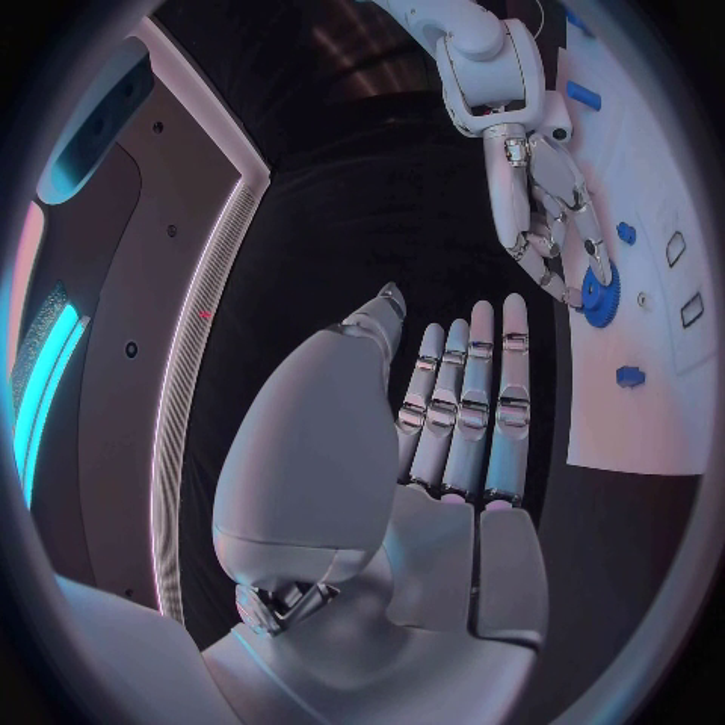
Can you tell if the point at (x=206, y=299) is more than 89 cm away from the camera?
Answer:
Yes.
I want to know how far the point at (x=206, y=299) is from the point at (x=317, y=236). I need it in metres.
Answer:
My estimate is 0.87 m.
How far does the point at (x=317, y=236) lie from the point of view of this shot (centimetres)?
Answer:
It's roughly 94 cm from the lens.
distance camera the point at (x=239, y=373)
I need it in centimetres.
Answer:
Roughly 92 cm from the viewpoint.
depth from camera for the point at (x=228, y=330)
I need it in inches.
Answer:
41 in.
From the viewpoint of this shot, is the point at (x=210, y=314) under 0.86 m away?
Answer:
No.
